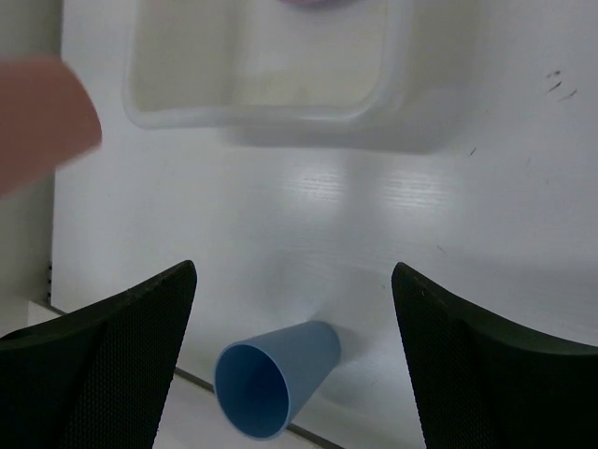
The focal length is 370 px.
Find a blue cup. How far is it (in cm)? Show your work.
Position in the image: (268, 373)
Edge pixels: (229, 420), (308, 322)
Size in pixels = sqrt((308 - 229)^2 + (420 - 322)^2) = 126 px
True size: about 12.5 cm
Depth = focal length * true size / size in pixels = 370 * 12.5 / 126 = 36.7 cm
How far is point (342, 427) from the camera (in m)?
0.418
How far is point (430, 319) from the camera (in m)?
0.101
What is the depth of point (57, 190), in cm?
71.3
